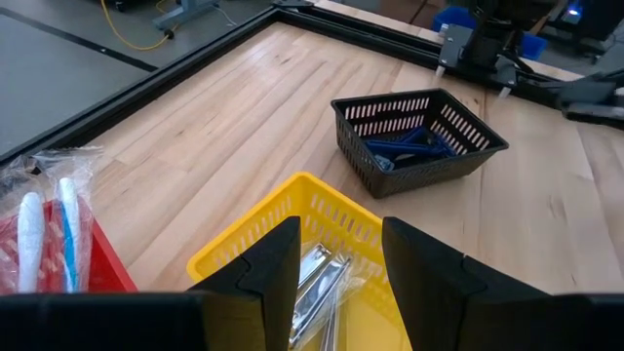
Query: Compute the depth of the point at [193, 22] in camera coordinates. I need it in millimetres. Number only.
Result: 2486
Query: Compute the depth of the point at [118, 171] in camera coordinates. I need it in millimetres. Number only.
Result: 294
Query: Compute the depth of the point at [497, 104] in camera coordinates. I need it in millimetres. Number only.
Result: 482
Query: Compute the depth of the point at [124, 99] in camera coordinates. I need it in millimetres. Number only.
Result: 338
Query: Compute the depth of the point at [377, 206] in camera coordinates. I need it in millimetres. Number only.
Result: 308
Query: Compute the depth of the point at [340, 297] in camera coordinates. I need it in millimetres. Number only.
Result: 230
